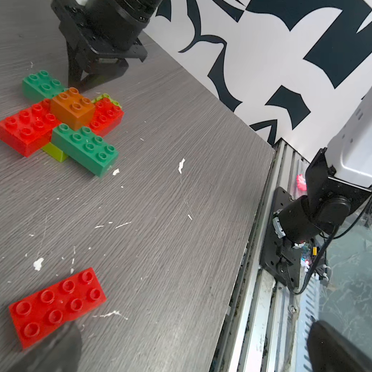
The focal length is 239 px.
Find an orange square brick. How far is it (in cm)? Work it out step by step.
Location: (73, 106)
Endpoints: (61, 122), (83, 96)
Span in pixels = √((83 − 61)² + (122 − 96)²) = 34 px
Actual span ≈ 3.9 cm
Distance from the camera = focal length × actual span ÷ span in pixels = 239 × 3.9 ÷ 34 = 27.4 cm
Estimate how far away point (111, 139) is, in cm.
34.4
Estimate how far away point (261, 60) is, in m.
0.589
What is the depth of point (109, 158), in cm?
27.7
